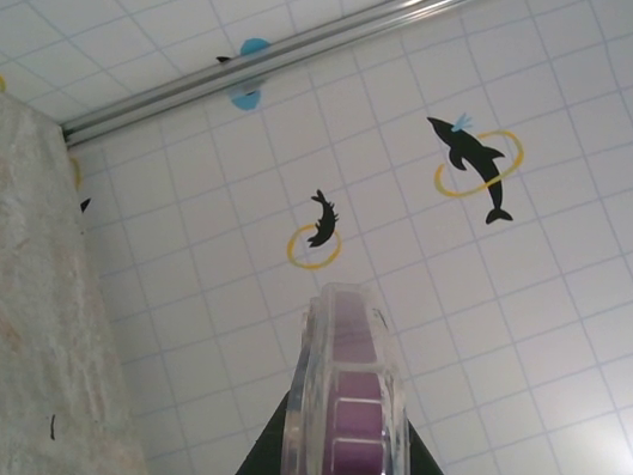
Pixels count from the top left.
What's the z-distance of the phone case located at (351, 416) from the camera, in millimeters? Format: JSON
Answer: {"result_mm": 67}
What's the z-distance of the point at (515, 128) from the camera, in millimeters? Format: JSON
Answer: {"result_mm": 679}
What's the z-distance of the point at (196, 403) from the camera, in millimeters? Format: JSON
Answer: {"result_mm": 681}
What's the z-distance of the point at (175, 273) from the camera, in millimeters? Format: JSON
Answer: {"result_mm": 712}
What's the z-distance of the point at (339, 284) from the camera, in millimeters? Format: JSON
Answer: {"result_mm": 681}
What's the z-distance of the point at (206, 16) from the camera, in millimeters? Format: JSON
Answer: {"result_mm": 611}
